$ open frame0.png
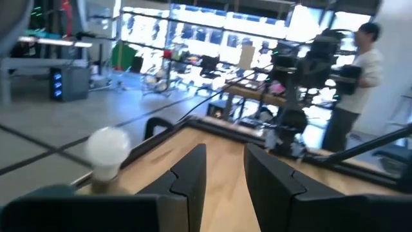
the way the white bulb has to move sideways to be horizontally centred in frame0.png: right.
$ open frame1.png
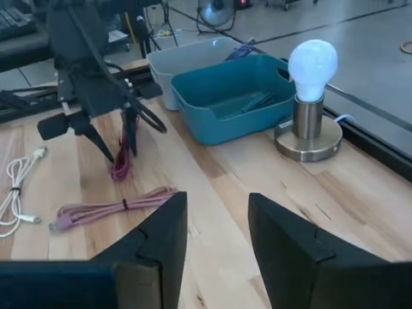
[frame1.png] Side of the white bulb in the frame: right.
